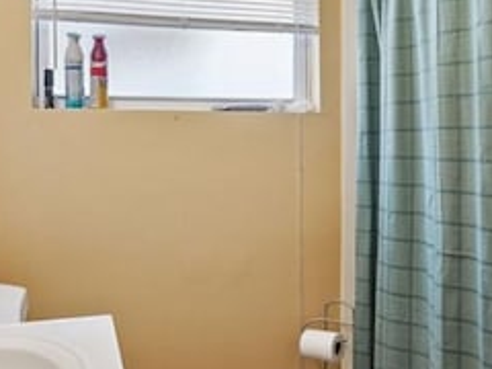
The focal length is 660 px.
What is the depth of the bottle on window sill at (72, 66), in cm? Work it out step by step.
Edge pixels: (74, 32), (74, 109)
Physical span: about 22.7 cm
Apparent span = 109 - 32 = 77 px
Depth = focal length * physical span / apparent span = 660 * 22.7 / 77 = 194.6 cm
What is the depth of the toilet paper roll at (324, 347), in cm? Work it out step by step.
Edge pixels: (298, 345), (344, 345)
Physical span: about 14.3 cm
Apparent span = 344 - 298 = 46 px
Depth = focal length * physical span / apparent span = 660 * 14.3 / 46 = 205.2 cm
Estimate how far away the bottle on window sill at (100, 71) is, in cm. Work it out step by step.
Edge pixels: (98, 34), (99, 108)
Physical span: about 22.7 cm
Apparent span = sqrt((99 - 98)^2 + (108 - 34)^2) = 74 px
Depth = focal length * physical span / apparent span = 660 * 22.7 / 74 = 202.5 cm
